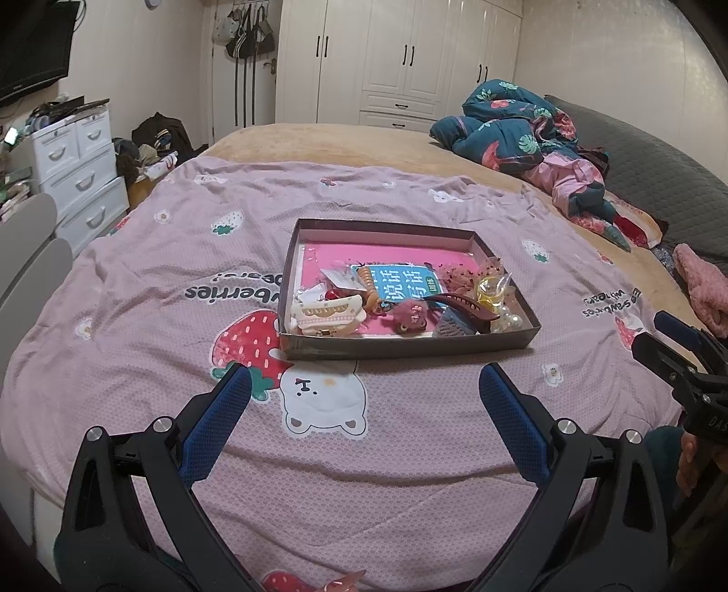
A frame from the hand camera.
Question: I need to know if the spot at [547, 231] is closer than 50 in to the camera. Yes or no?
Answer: Yes.

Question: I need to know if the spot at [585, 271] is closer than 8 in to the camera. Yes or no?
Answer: No.

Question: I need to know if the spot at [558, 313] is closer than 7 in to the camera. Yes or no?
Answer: No.

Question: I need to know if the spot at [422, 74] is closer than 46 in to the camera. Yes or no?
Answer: No.

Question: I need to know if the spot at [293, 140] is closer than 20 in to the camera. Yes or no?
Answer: No.

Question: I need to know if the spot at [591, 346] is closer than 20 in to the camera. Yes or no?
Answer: Yes.

